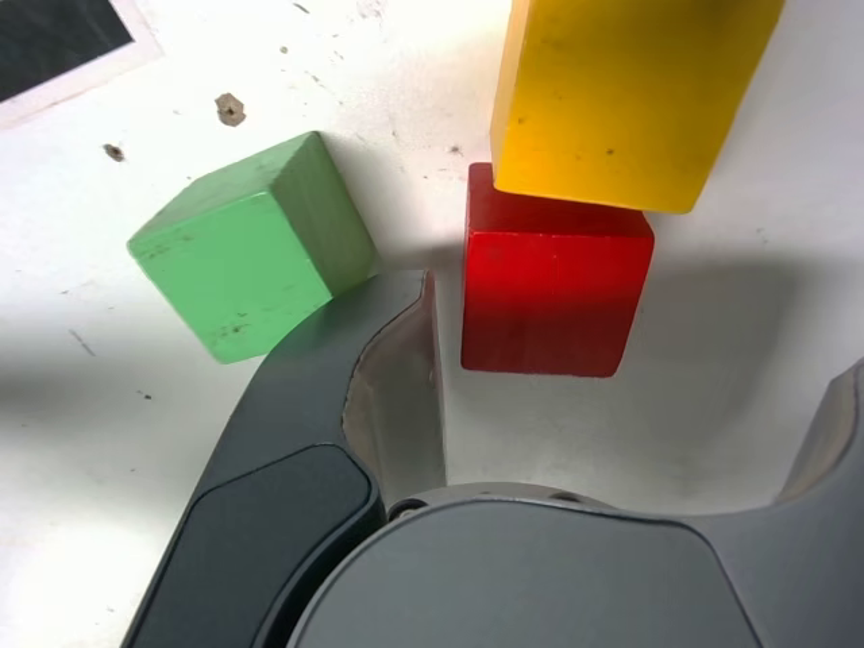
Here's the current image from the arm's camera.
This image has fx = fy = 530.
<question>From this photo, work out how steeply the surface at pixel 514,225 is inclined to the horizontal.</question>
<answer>83°</answer>
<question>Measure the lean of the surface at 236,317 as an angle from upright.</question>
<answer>86°</answer>
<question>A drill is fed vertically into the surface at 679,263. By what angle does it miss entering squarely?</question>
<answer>0°</answer>
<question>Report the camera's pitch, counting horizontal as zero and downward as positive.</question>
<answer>53°</answer>
